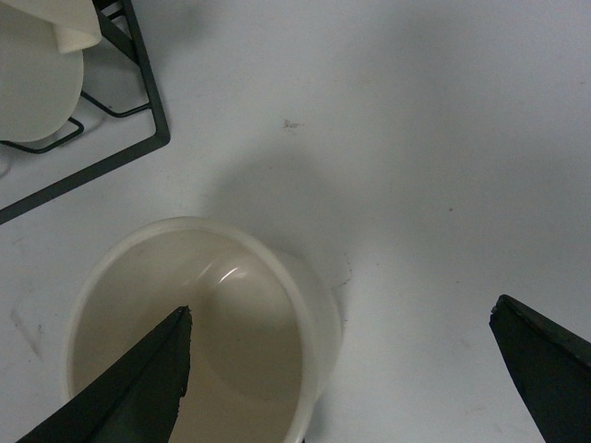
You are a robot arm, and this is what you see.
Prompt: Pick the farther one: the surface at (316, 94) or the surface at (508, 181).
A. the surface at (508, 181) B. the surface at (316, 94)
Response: B

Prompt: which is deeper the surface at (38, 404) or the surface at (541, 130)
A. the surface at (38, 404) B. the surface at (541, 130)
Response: A

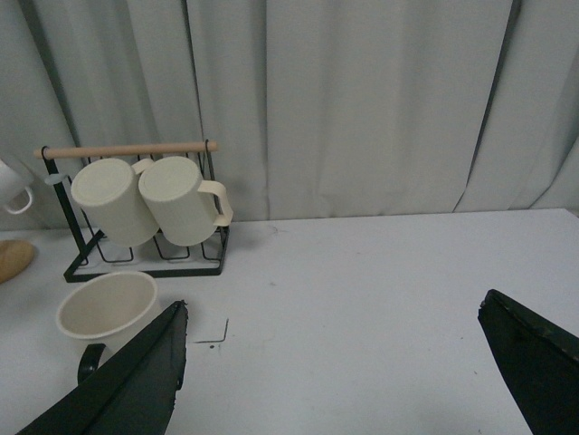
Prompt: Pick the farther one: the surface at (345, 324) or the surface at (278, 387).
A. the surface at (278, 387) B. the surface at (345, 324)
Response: B

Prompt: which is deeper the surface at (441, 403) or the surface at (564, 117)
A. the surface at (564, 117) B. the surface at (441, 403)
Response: A

